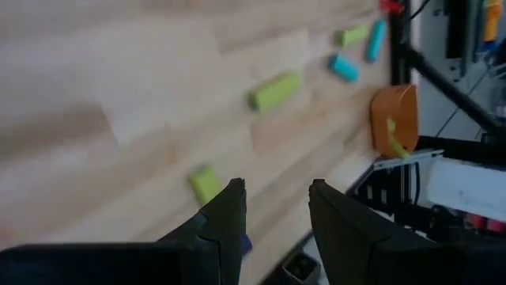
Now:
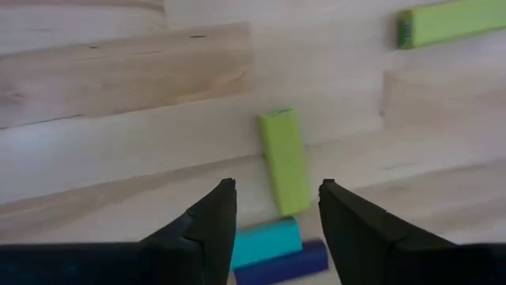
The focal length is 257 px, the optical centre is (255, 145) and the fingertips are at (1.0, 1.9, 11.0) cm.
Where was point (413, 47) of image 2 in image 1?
[260, 109]
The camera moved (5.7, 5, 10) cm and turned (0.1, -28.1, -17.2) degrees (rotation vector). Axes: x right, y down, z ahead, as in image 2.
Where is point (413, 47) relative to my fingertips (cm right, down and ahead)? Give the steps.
In image 1: (260, 109)
Lens distortion: small
Corrected for the turn = (260, 109) rotated by (-0.1, 28.1, 17.2) degrees = (410, 129)
Parallax in y = 129 - 47 = 82 px
Pixels from centre = 129 - 145 = -16 px
Depth = (focal length * move down - pixels from centre * move ahead) / parallax = (257 * 5 - (-16) * 10) / 82 = (1285 - (-160)) / 82 = 1445 / 82 = 17.6 cm
Right of the camera ~ 11.0 cm
Down from the camera ~ -6.7 cm
Offset = (right, down, depth) - fingertips = (11.0, -6.7, 17.6) - (1.0, 1.9, 11.0) = (10.0, -8.6, 6.6) cm
Between the fingers? no
